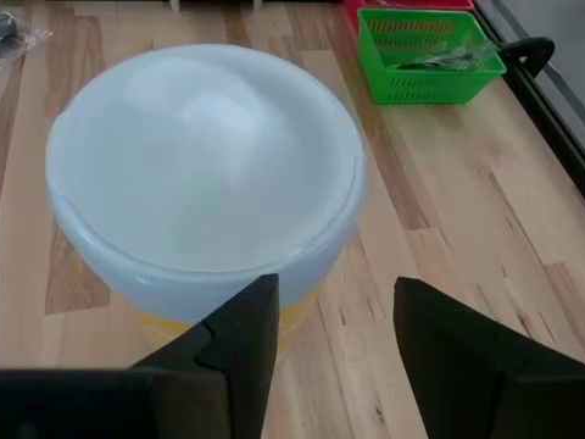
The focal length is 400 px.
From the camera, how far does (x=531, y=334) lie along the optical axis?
340 millimetres

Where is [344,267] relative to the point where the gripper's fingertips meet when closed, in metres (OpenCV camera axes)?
(0.034, 0.024, 0.243)

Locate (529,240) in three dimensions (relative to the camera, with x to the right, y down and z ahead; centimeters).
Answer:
(24.0, 2.2, 39.2)

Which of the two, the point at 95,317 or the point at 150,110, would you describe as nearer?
the point at 150,110

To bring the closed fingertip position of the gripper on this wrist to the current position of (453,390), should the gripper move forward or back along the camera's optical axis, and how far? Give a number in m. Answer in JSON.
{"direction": "back", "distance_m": 0.037}

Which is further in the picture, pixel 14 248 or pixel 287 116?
pixel 14 248

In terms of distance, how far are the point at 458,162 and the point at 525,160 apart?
0.09 metres

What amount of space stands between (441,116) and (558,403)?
0.47 metres

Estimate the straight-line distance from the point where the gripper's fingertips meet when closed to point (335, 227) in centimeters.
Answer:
2.3

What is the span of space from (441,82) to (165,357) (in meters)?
0.46

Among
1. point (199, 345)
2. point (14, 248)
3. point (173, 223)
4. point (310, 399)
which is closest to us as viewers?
point (199, 345)

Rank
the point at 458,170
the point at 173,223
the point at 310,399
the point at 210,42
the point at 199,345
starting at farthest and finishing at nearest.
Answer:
the point at 210,42 > the point at 458,170 > the point at 310,399 > the point at 173,223 > the point at 199,345

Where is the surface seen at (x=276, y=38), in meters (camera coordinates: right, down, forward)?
(-0.021, -0.233, 0.507)

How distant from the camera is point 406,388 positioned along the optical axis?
304 mm

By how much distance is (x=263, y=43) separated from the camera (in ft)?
1.64

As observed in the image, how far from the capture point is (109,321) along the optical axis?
0.995 feet

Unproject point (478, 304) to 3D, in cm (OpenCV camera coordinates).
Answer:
(16.7, 7.6, 34.9)

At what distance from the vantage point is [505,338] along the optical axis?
68 mm

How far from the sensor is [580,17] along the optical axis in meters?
2.42

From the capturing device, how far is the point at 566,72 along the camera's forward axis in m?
2.09

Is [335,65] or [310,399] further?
[335,65]

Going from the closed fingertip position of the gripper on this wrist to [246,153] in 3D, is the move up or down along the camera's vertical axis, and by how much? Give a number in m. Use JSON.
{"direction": "up", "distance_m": 0.042}

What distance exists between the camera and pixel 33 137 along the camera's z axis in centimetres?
38.2

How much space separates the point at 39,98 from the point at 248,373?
17.60 inches

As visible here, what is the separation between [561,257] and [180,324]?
0.40 m

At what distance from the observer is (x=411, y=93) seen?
0.45 metres

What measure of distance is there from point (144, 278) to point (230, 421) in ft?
0.19
